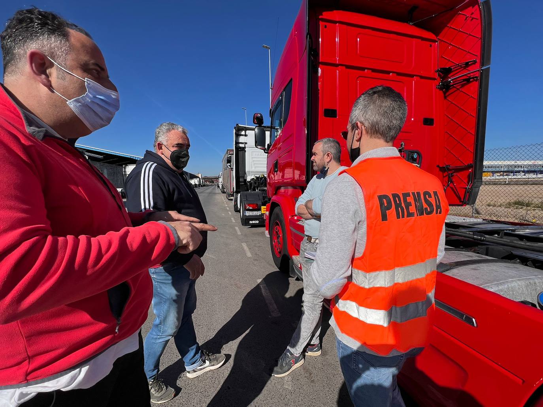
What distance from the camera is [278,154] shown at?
4.09 m

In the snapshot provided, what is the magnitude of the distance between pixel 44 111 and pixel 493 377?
2024 millimetres

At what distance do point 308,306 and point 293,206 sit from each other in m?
1.57

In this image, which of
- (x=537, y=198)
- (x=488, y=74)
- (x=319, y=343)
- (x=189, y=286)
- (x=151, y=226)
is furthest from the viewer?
(x=537, y=198)

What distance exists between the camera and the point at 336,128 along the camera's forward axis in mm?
2939

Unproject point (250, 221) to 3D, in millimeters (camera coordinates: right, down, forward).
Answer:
(-675, 568, 7930)

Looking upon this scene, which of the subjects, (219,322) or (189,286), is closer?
(189,286)

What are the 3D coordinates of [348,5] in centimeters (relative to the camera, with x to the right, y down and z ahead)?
(91, -235, 294)

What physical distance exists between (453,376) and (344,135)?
175 cm

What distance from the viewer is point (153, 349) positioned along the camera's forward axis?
5.97ft

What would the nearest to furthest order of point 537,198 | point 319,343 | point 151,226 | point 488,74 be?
point 151,226 < point 319,343 < point 488,74 < point 537,198

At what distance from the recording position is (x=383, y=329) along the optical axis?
1053mm

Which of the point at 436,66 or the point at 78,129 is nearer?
the point at 78,129

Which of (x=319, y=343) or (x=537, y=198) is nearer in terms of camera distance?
(x=319, y=343)

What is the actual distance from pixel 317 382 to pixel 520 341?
1.51m

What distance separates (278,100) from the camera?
169 inches

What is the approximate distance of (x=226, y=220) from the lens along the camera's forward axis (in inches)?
387

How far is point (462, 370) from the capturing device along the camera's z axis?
1252mm

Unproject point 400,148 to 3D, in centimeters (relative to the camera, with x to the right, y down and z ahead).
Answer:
(129, -56, 249)

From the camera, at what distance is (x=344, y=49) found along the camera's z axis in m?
2.90

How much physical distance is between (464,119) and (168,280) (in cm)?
376

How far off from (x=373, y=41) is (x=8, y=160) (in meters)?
3.54

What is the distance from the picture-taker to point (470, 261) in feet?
5.11
